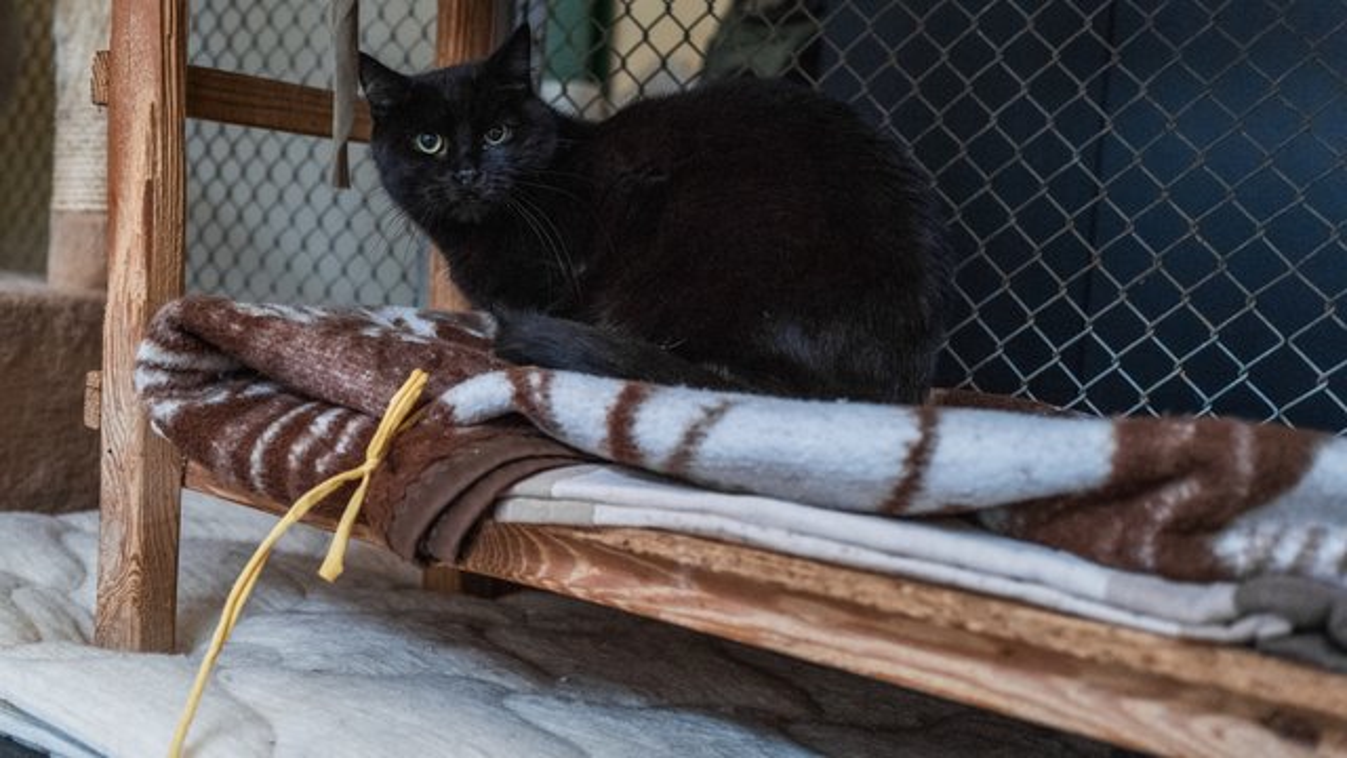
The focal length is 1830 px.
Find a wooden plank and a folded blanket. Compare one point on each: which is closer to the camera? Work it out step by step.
Wooden plank: at (251, 102), depth ≈ 144.1 cm
Folded blanket: at (891, 548), depth ≈ 97.1 cm
Depths: 97.1 < 144.1
Closer: folded blanket
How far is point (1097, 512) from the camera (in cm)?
95.3
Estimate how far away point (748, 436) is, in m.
1.012
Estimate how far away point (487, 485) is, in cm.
107.9
